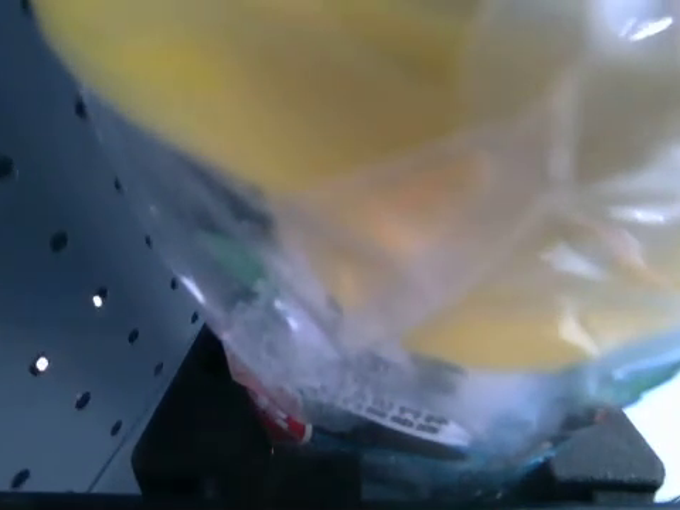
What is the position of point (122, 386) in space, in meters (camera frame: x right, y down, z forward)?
(-0.071, 0.043, 0.150)

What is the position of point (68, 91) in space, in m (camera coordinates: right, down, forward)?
(-0.062, -0.037, 0.106)

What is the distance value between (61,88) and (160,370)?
0.10 m

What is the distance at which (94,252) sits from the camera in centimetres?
12.4

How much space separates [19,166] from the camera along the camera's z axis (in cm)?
9.9

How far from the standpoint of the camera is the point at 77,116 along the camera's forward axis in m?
0.11

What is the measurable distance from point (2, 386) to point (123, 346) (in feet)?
0.13

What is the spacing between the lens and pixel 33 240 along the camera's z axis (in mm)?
107

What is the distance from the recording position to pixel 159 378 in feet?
0.56

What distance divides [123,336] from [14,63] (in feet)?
0.27

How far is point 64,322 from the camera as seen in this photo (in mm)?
120

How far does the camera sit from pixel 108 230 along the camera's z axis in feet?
0.41

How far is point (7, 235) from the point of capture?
0.10 m

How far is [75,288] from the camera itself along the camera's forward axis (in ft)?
0.40

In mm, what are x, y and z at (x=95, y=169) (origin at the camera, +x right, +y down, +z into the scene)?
(-62, -22, 117)
